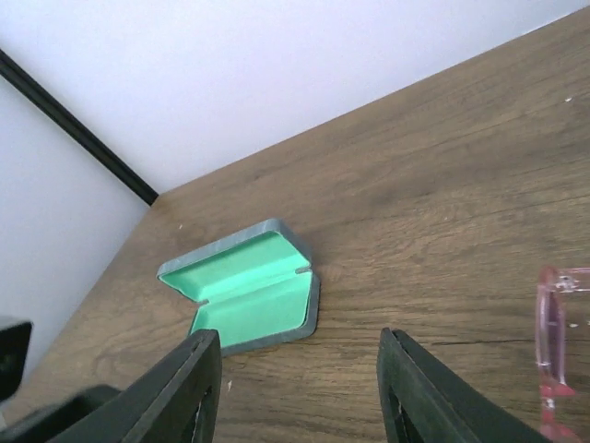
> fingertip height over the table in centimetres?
16.6 cm
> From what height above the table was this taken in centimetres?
23.8 cm
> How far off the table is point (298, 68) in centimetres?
9.2 cm
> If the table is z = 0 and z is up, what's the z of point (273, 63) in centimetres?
12.0 cm
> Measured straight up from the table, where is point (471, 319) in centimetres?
0.0 cm
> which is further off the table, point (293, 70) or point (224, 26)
Point (224, 26)
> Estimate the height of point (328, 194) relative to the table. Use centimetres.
0.0 cm
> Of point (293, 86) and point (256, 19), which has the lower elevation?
Point (293, 86)
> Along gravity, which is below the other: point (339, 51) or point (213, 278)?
Point (213, 278)
